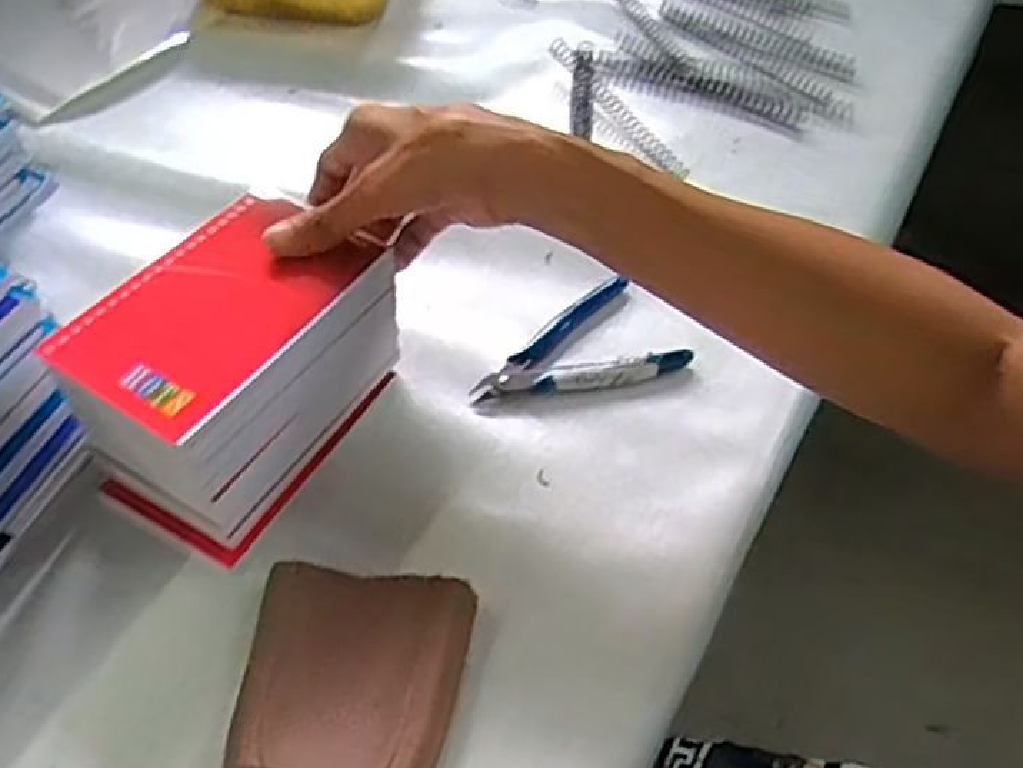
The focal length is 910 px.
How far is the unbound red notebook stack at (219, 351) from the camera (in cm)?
42.4
